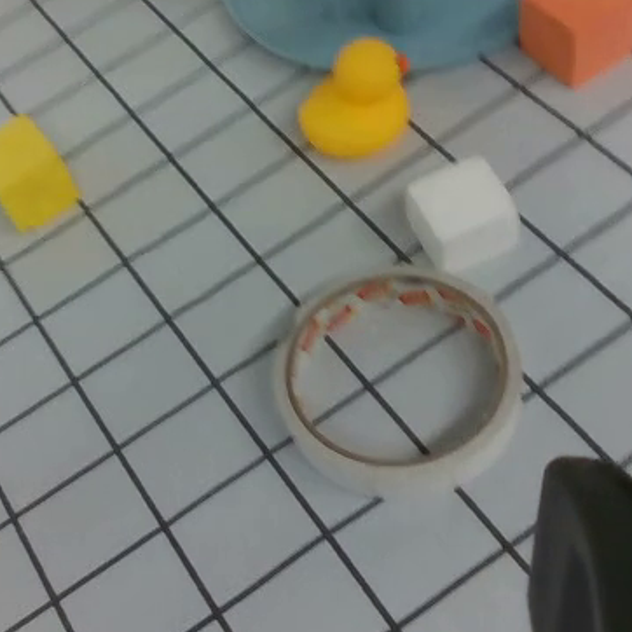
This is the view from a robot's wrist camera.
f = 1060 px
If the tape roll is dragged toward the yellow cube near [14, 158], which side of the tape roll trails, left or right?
Right.
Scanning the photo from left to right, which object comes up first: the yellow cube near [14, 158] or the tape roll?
The yellow cube.
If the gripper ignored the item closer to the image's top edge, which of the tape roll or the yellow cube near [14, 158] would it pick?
The tape roll.
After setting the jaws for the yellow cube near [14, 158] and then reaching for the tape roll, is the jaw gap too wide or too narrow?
Too narrow.
